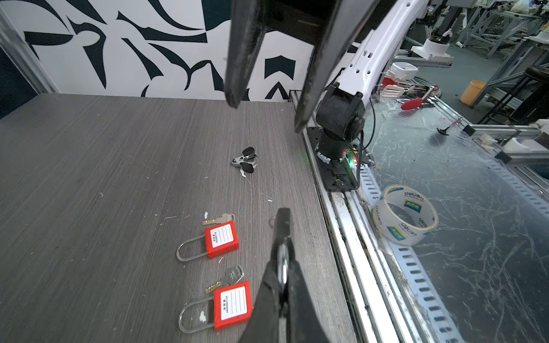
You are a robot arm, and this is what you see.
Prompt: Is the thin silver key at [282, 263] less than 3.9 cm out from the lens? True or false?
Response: false

